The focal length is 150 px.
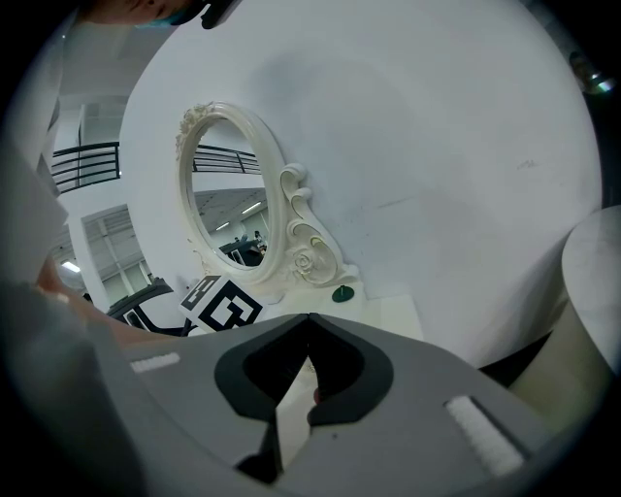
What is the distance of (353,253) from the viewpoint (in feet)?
1.259

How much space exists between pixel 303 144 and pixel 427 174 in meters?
0.298

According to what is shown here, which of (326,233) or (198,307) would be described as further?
(326,233)

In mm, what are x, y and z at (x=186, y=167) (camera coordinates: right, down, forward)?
(-535, -332, 475)

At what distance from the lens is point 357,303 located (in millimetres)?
298

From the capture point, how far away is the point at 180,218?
569mm

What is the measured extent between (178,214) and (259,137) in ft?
1.954

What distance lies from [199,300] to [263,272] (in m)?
0.336

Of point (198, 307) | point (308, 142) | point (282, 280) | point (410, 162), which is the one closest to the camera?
point (198, 307)

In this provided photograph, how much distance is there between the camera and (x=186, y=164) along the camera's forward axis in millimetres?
468

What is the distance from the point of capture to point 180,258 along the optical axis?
0.716m

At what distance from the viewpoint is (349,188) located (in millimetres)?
329

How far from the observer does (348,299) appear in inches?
12.54

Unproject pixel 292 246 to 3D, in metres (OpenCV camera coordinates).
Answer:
(-0.050, 0.004, 0.395)

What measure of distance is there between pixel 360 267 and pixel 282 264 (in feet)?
0.737

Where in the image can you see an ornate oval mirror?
[230,210]

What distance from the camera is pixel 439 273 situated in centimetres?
31.5

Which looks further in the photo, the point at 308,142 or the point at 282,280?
the point at 282,280
